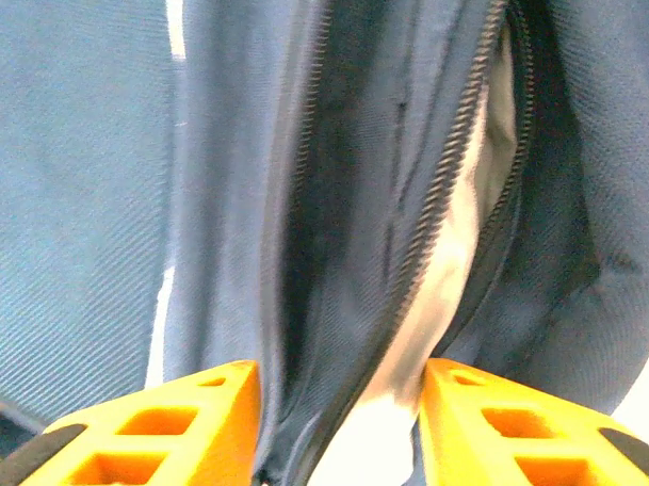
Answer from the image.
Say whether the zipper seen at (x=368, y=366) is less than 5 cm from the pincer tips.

Yes

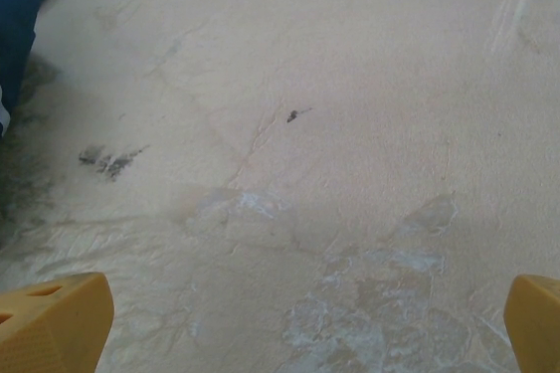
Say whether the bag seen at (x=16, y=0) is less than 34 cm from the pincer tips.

Yes

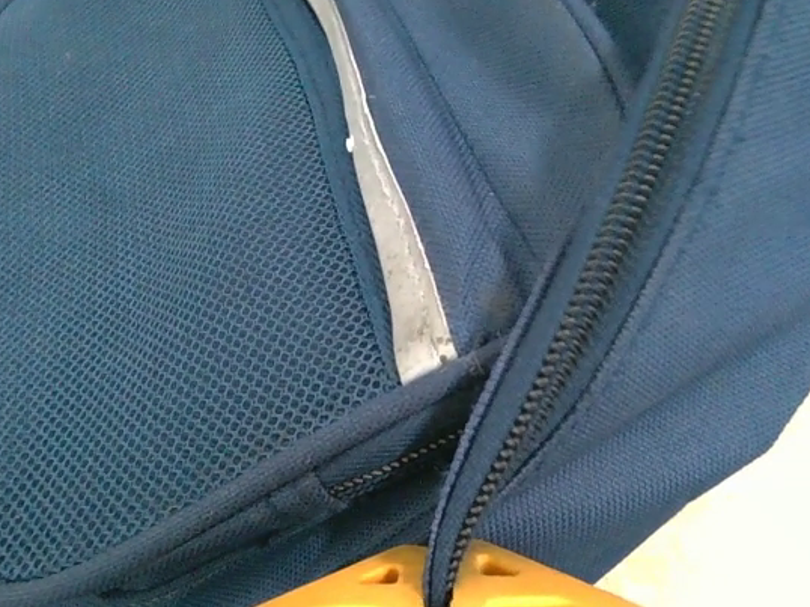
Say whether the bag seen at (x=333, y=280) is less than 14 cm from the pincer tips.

Yes

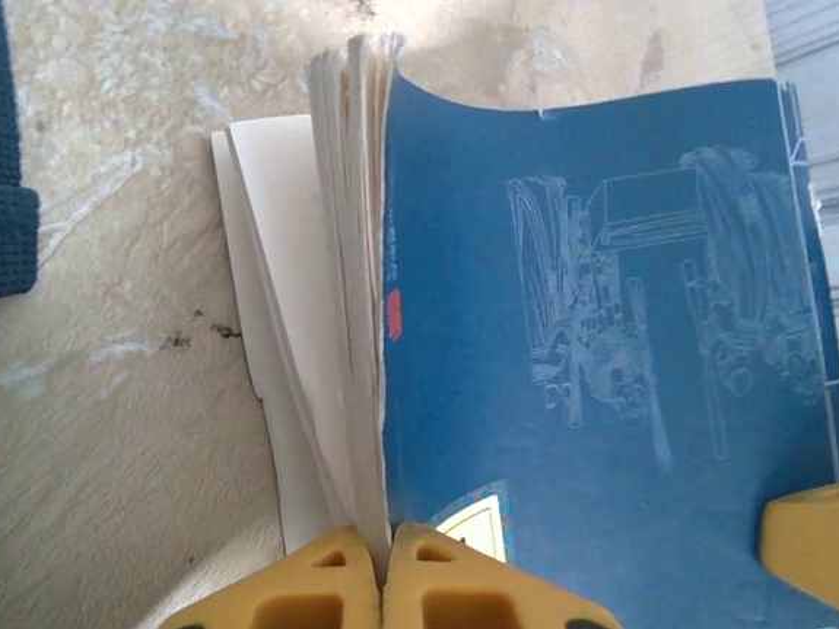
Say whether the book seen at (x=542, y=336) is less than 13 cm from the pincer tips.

Yes

